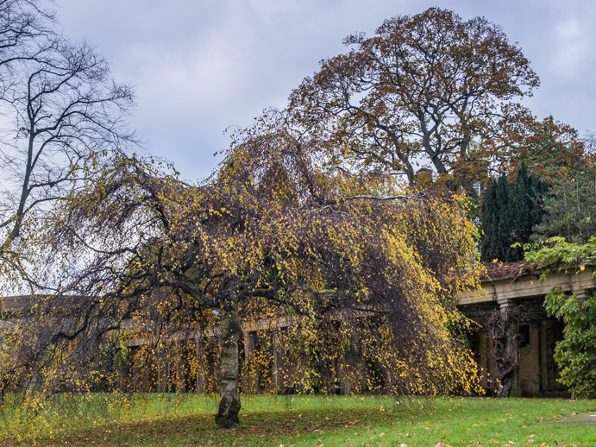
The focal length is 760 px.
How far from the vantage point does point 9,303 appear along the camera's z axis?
30.5m

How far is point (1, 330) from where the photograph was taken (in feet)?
38.6

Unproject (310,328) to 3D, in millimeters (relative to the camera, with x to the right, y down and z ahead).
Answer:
(221, 1748, 12666)

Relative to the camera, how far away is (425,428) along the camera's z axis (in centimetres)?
1060

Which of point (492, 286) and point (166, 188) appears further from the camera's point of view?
point (492, 286)

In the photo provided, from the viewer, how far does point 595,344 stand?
624 inches

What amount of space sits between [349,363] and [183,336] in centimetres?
288

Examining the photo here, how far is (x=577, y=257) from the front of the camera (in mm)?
15860

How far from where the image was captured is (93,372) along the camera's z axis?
36.7ft

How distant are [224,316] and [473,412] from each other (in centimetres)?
462

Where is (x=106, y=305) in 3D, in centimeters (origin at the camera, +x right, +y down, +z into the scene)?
(-289, 124, 1162)

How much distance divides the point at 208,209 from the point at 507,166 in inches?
756

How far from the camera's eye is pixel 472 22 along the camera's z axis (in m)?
30.2

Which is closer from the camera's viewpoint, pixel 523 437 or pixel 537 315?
pixel 523 437

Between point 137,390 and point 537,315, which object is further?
point 537,315

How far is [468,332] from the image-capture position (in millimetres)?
21948

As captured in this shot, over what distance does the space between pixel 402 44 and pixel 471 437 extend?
75.7 ft

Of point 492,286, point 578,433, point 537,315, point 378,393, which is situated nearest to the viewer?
point 578,433

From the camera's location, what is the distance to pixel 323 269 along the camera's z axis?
39.7 feet

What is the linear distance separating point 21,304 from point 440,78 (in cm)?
2003

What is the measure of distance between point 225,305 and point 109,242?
2.07m

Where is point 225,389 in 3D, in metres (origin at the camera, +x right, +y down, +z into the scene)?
(-1.20, 2.77, 12.74)

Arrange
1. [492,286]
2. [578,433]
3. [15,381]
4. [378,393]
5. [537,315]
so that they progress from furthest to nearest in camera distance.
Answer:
[537,315], [492,286], [378,393], [15,381], [578,433]
